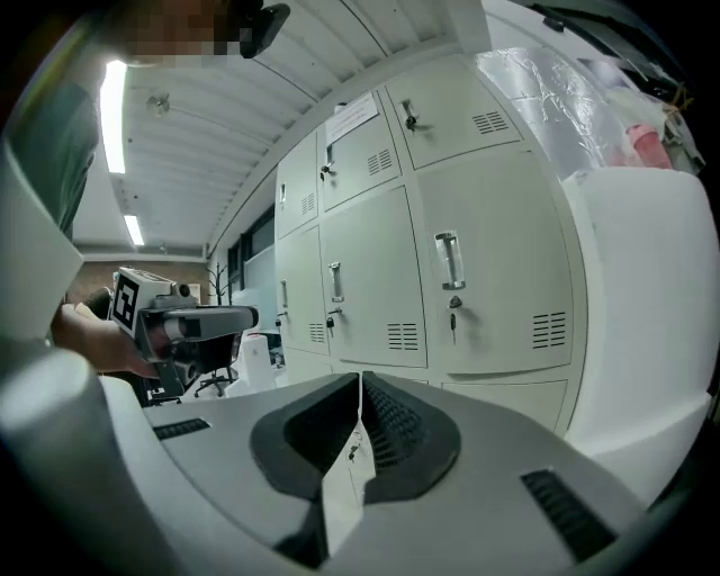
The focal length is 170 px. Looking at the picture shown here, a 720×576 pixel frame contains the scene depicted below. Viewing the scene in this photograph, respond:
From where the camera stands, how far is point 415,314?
350mm

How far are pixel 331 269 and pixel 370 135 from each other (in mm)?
422

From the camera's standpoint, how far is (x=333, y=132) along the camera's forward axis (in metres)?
0.488

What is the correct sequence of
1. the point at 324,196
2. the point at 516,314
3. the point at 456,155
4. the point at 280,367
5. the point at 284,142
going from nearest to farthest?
the point at 516,314, the point at 456,155, the point at 324,196, the point at 284,142, the point at 280,367

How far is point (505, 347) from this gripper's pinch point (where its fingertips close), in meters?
0.300

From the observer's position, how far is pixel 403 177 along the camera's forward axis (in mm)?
358

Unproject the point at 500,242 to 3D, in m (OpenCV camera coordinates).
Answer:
(0.247, -0.081, 0.247)

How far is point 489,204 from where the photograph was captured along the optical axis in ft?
0.827

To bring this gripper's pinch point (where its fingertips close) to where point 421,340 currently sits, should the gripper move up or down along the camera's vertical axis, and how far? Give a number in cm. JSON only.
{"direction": "down", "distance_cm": 5.9}

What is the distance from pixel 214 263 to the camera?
10.403 feet

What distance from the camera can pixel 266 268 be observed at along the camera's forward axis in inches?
89.97

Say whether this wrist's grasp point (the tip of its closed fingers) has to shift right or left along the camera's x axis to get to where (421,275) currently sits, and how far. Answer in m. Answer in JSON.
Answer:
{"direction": "right", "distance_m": 0.134}

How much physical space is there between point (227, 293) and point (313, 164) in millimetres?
3777

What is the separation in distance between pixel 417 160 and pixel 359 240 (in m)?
0.244

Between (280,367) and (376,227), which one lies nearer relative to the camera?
(376,227)

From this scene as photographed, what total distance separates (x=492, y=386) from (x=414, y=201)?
41.9 centimetres

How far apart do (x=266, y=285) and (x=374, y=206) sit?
92.23 inches

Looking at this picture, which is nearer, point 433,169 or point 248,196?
point 433,169

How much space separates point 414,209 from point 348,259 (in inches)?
8.14

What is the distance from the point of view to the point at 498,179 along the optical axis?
239mm

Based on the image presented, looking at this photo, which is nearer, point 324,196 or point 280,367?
point 324,196

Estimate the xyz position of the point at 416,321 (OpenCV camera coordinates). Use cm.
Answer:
(12.0, 7.1, 34.9)

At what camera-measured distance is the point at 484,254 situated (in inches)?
10.33

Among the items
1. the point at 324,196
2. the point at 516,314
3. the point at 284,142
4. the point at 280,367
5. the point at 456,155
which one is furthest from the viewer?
the point at 280,367

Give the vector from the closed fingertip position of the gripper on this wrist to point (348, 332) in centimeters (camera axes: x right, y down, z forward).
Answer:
(-2.6, 6.6, 34.0)

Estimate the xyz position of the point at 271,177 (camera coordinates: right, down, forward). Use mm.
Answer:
(-1036, -1294, 1649)

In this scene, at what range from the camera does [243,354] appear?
1337mm
